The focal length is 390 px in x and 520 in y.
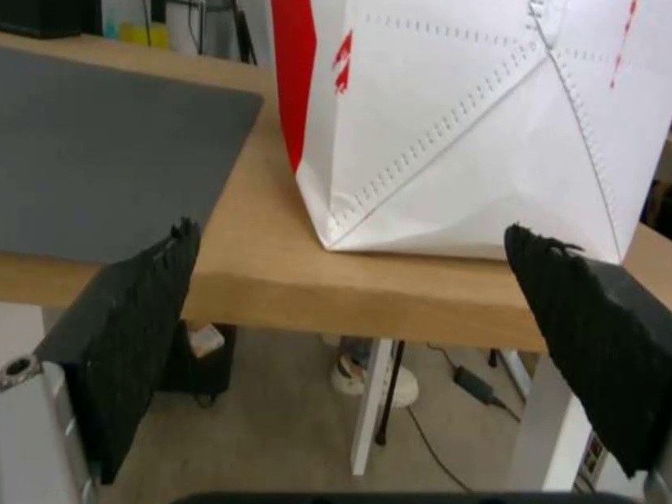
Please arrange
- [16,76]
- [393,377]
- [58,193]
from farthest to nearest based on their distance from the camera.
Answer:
[393,377] → [16,76] → [58,193]

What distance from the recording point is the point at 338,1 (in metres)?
0.189

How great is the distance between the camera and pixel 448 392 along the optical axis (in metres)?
1.399

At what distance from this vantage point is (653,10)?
19.6 cm

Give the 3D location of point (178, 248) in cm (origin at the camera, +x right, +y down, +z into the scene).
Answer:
(-4.6, -0.1, 11.3)

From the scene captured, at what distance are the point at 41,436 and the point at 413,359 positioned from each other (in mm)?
1490

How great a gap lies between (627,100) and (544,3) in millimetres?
65

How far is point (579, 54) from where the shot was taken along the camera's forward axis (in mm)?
196

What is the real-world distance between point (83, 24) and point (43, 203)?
2.526 feet

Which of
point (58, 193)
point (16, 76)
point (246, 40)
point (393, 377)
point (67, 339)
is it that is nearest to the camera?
point (67, 339)

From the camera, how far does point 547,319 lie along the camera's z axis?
11.0 cm

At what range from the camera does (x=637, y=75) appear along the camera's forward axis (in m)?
0.205

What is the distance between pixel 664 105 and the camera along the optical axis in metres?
0.215

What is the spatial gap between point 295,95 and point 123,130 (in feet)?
0.591

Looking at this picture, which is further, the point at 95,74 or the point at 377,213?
the point at 95,74

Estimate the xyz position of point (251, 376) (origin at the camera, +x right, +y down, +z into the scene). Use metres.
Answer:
(-0.273, 0.301, 1.258)

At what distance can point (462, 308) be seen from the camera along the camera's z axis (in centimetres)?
19.0

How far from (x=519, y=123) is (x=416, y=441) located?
1141mm

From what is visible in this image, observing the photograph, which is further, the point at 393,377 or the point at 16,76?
the point at 393,377

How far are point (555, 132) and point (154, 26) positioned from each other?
1069 millimetres

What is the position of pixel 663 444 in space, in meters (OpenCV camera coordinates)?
(0.067, 0.029, 0.082)

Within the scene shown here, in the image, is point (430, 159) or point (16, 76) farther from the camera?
point (16, 76)

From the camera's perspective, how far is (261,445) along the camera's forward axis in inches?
42.75
